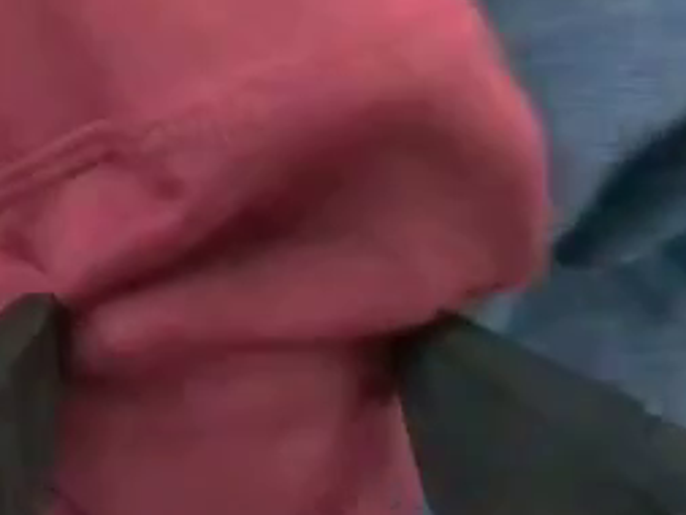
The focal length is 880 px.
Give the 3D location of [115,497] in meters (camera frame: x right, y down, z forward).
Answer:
(-0.028, 0.029, 0.106)

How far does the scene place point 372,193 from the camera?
98 mm

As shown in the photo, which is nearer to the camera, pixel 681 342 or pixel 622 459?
pixel 622 459

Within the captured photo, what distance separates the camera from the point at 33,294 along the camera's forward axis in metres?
0.10

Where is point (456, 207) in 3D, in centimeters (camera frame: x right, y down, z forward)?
(1.2, -0.6, 10.0)

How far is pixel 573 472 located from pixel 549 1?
3.16 inches

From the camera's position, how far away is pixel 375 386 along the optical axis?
11.1 cm

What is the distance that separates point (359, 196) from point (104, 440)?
0.04m

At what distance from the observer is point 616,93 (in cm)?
12.7

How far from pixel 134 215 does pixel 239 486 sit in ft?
0.12

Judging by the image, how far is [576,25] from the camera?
13.2cm

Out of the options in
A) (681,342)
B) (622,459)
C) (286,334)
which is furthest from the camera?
(681,342)

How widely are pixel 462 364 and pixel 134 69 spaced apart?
0.05m

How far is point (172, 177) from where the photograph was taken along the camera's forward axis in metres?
0.09

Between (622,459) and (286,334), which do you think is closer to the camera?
(622,459)

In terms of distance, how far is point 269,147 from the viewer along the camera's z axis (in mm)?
91

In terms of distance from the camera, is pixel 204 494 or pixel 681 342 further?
pixel 681 342

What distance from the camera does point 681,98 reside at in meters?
0.13

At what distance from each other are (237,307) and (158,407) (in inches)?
0.65

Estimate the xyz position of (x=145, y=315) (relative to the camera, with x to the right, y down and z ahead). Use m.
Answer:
(-0.022, 0.007, 0.097)

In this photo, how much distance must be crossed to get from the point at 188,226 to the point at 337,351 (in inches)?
0.96

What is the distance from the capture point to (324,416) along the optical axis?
10.8 centimetres

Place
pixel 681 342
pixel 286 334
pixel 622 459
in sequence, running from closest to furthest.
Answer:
pixel 622 459, pixel 286 334, pixel 681 342
